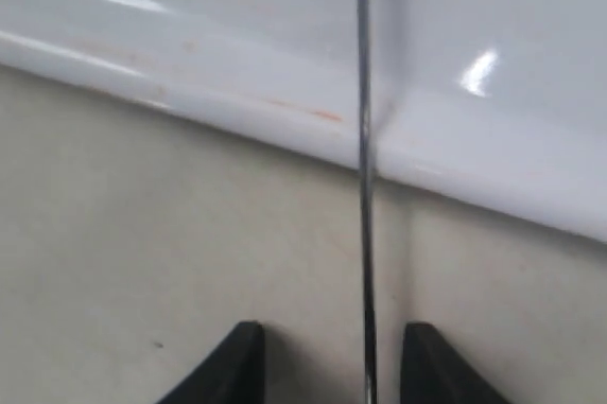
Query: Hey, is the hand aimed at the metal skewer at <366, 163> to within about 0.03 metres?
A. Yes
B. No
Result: B. No
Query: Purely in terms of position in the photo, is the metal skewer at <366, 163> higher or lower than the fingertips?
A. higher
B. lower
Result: A. higher
